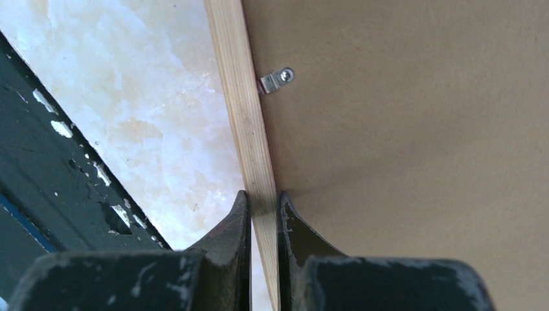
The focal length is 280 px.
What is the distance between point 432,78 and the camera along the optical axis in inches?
5.77

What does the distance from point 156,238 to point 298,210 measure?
93 mm

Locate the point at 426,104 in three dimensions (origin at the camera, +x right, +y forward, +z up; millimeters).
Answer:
(82, 151, 29)

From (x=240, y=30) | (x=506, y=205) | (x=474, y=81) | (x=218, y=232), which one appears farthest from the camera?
(x=506, y=205)

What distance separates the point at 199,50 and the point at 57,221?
13.9cm

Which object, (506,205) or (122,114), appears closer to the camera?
(122,114)

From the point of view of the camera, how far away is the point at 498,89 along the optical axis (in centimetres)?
14.9

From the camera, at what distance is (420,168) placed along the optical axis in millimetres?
165

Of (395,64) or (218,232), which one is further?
(395,64)

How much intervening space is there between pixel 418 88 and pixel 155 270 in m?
0.15

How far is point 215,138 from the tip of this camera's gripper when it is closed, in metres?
0.04

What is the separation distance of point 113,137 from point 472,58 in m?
0.20

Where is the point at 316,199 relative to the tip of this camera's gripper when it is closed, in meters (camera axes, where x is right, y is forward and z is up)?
(0.029, 0.020, -0.005)

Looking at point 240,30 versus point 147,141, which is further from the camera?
point 147,141

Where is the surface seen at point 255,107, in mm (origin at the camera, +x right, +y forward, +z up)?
(-9, 132, 23)

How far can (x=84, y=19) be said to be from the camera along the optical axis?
0.14 metres

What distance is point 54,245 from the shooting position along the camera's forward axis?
17.8 cm

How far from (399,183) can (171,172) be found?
136mm

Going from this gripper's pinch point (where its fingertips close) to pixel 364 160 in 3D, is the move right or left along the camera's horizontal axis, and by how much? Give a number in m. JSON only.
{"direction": "right", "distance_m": 0.055}

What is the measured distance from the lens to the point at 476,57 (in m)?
0.14

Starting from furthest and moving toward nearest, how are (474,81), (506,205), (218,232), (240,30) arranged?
(506,205)
(474,81)
(240,30)
(218,232)

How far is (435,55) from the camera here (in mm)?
142

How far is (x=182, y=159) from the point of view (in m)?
0.16

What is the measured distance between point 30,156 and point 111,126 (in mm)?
52

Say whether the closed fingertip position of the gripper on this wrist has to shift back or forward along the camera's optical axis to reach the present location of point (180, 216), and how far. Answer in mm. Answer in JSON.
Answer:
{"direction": "forward", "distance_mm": 26}

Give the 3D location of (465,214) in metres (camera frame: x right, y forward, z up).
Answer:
(0.122, 0.177, -0.037)

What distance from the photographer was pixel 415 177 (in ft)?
0.55
